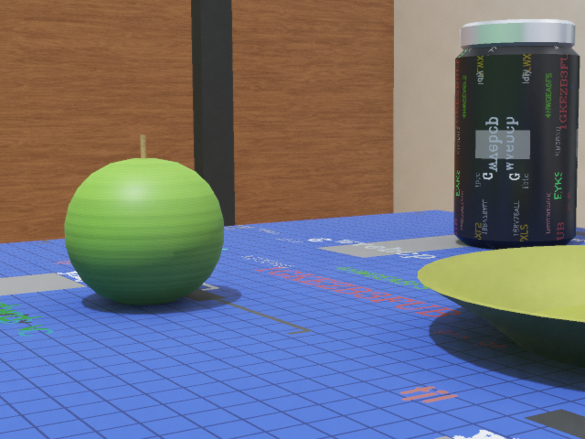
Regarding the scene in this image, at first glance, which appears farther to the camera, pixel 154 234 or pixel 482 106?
pixel 482 106

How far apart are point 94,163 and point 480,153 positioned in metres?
3.35

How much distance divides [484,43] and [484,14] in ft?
12.85

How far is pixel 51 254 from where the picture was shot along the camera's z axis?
58.0 cm

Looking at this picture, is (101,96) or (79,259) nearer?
(79,259)

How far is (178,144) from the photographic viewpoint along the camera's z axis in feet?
13.28

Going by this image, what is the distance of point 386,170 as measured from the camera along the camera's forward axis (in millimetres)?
4815

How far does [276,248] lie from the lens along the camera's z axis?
1.964 feet

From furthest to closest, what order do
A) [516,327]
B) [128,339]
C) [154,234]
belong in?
1. [154,234]
2. [128,339]
3. [516,327]

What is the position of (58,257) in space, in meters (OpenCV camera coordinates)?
(-0.136, 0.022, 0.569)

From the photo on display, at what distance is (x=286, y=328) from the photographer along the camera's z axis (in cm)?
37.7

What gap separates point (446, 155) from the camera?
14.998 feet

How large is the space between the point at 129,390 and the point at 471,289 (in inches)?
5.75

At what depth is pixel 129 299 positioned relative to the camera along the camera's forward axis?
409 millimetres

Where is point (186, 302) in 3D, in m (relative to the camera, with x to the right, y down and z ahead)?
(-0.047, 0.036, 0.431)

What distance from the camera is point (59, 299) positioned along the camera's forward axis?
0.44 meters

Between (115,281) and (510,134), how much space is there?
0.27m
